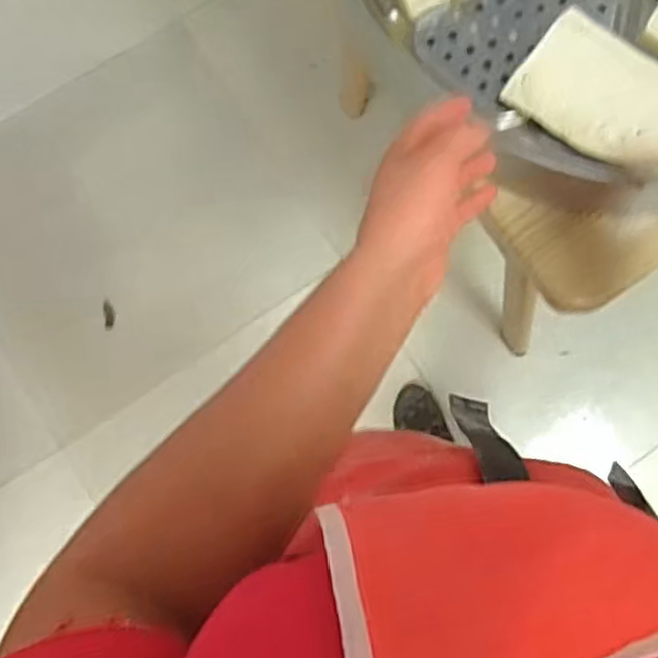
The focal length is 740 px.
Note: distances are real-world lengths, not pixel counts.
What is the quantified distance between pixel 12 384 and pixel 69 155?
43.9 cm

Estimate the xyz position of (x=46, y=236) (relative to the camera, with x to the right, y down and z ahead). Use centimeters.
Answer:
(-52.8, -17.8, 146.9)

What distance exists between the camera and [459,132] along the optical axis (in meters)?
0.41

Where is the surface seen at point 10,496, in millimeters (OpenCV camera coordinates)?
(-511, 268, 1304)

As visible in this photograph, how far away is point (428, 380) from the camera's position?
134.6cm

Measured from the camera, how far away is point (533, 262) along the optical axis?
2.102ft

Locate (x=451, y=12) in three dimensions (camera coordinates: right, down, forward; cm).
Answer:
(9.9, -25.7, 58.0)

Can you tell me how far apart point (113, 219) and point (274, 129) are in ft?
1.17

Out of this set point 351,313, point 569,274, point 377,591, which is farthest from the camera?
point 569,274

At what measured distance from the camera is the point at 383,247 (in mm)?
381

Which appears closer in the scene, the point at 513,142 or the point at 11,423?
the point at 513,142

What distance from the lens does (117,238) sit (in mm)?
1493

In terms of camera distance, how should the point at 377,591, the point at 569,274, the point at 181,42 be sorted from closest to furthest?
1. the point at 377,591
2. the point at 569,274
3. the point at 181,42

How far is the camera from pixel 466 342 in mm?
1328

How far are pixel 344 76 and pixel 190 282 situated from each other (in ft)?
1.64

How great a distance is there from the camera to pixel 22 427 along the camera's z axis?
4.771 feet

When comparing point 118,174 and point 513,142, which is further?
point 118,174

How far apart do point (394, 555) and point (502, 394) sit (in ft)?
3.71

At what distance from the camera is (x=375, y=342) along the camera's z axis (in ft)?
1.26

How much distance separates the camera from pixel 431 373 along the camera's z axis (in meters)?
1.34

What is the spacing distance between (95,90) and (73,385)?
558 mm

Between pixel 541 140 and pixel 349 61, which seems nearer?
pixel 541 140

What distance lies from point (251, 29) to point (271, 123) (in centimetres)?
17.9
